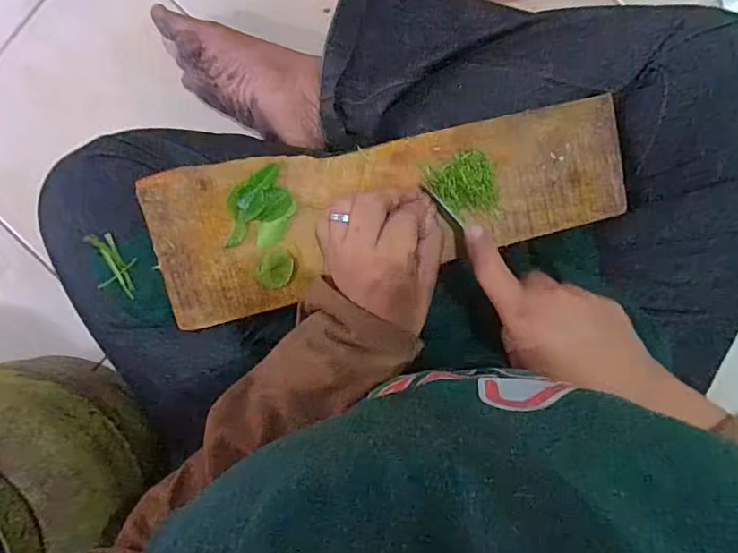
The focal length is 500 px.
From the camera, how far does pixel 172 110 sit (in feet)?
1.72

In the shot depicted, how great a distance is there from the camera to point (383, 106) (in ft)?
1.35

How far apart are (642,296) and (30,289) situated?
624 mm

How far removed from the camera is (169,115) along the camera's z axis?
52.5cm

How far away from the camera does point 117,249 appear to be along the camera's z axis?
371 mm

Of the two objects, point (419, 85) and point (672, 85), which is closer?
point (672, 85)

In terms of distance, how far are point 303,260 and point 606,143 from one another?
0.746 ft

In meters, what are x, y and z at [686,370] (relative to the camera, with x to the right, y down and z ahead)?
(0.220, 0.065, 0.348)

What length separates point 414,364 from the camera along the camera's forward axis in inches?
13.01

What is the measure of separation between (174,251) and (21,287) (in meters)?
0.34

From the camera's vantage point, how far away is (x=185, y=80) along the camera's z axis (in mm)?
510

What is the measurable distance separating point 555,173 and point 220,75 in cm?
31.6

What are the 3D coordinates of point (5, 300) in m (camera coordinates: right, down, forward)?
(-0.411, 0.027, 0.567)

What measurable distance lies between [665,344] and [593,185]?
0.12 meters

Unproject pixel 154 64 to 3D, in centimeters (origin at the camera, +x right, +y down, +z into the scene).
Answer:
(-22.0, -21.7, 51.3)

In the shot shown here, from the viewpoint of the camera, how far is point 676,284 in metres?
0.35

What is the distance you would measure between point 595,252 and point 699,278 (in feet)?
0.23

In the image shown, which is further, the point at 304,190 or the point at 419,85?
the point at 419,85

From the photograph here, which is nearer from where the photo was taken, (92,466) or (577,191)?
(577,191)

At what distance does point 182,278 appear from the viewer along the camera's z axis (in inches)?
14.21

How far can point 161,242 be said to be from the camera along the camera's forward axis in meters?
0.36
